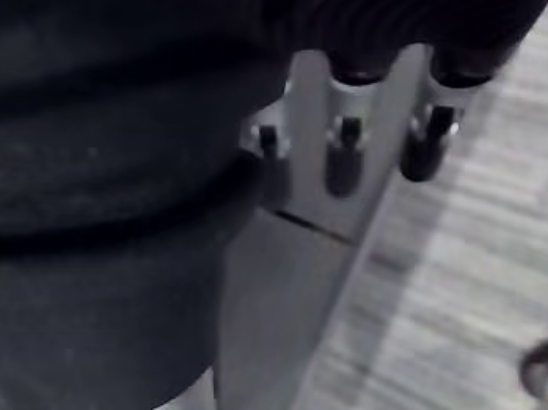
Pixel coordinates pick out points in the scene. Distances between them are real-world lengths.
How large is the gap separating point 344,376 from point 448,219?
27.0 cm

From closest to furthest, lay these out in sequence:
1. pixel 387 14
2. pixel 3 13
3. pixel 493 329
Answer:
1. pixel 3 13
2. pixel 387 14
3. pixel 493 329

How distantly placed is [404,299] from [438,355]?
0.09 metres

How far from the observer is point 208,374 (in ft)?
0.27

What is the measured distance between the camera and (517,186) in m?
0.62

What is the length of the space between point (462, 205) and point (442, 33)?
59.4cm

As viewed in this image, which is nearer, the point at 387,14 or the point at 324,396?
the point at 387,14

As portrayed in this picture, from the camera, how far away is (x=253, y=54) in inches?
2.33

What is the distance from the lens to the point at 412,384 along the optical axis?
0.64 metres

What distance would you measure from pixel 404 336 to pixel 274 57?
2.122 feet

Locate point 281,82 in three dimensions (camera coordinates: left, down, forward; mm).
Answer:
(-1, -17, 70)

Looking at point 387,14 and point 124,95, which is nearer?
point 124,95

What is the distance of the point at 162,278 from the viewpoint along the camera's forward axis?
6.3cm

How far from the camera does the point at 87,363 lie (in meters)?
0.07

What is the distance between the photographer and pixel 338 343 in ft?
2.25

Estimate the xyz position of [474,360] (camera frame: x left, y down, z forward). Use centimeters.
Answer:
(-26.7, 20.7, 60.7)

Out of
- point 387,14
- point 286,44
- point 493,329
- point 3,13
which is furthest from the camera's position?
point 493,329

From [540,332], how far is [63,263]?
0.66 meters

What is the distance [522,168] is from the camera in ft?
2.04

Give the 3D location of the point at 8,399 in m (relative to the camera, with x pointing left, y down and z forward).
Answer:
(0.039, 0.029, 0.071)

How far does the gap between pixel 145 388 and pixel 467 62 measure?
0.340 feet

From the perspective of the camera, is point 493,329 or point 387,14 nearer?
point 387,14

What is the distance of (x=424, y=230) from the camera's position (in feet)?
2.17
